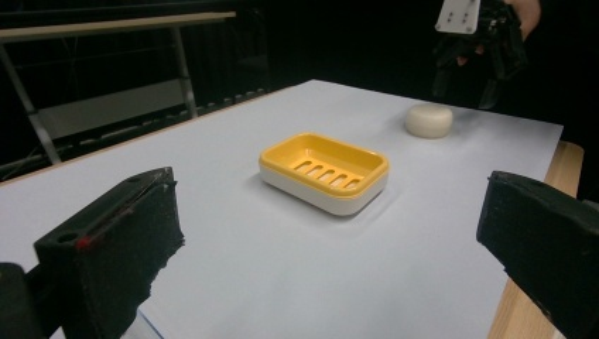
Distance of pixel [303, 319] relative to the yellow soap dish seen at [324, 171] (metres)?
0.186m
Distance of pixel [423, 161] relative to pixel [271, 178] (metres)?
0.203m
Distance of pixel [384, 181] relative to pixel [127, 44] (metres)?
2.159m
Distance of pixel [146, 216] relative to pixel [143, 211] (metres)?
0.002m
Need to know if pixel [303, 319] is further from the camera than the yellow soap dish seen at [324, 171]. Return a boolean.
False
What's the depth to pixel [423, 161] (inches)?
15.8in
